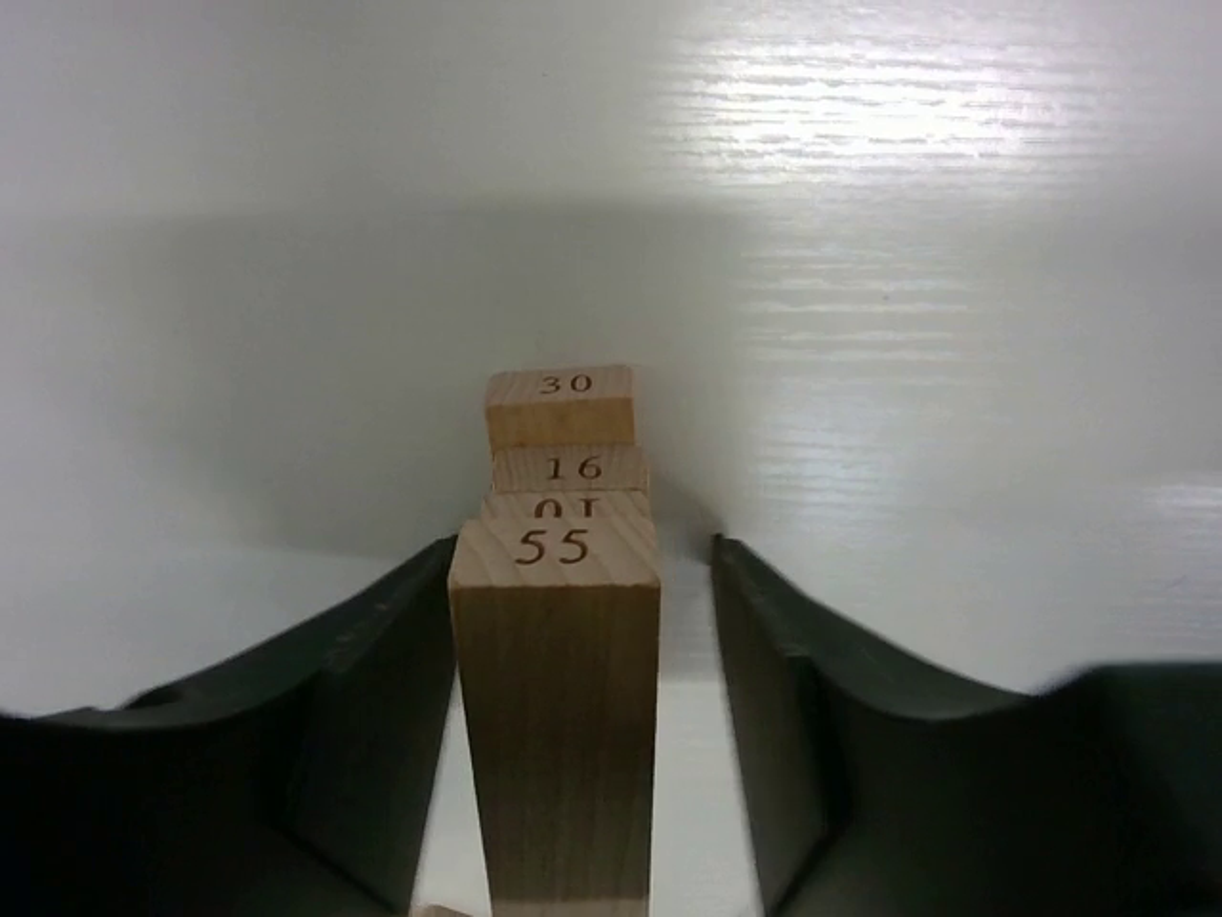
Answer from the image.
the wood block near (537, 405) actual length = 24 millimeters
